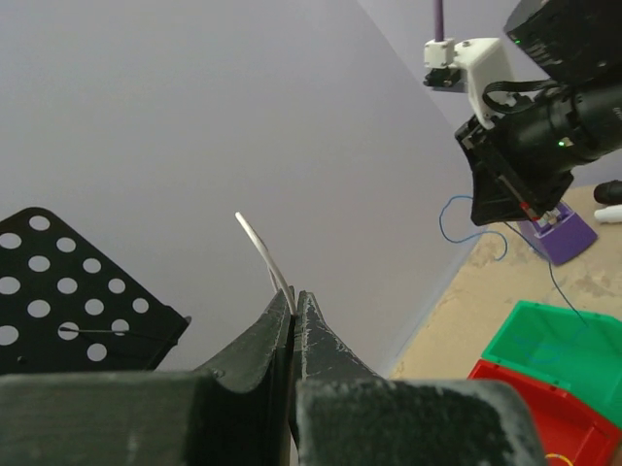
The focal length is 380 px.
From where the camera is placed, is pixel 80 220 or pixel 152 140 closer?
pixel 80 220

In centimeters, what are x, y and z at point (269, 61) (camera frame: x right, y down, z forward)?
(-10.0, -36.7, 79.1)

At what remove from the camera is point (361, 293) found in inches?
33.57

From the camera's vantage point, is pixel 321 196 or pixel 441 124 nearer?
pixel 321 196

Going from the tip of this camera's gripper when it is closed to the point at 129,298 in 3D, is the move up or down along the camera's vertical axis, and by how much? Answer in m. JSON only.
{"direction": "down", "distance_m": 0.064}

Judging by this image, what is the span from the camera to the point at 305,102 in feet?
2.692

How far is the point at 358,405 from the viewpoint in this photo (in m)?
0.032

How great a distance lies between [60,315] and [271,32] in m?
0.663

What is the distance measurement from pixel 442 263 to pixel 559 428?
19.24 inches

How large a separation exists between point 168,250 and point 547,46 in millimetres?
636

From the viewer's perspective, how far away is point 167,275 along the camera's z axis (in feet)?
2.250

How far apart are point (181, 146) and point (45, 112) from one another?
0.705ft

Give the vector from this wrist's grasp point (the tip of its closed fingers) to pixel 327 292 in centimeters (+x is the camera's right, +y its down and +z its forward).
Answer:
(2.9, 9.7, 66.9)

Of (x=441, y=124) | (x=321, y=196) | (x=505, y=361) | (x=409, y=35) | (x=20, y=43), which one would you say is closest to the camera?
(x=505, y=361)

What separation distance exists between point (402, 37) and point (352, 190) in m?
0.394

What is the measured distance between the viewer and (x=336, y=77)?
858mm

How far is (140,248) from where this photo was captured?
2.193 ft

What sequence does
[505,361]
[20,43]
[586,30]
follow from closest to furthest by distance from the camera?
[586,30], [505,361], [20,43]

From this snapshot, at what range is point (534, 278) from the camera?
743 millimetres

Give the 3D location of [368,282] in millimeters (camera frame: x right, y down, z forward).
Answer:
(117, 106, 862)

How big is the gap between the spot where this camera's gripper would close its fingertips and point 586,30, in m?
0.215

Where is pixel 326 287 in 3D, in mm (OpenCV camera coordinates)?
(19, 111, 817)

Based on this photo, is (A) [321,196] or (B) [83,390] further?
(A) [321,196]

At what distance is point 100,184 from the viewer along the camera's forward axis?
644mm

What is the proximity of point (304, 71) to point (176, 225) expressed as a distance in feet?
1.418

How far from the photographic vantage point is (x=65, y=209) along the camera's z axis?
62.0 cm

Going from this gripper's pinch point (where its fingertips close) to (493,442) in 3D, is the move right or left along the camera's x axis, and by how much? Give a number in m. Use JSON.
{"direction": "right", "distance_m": 0.023}
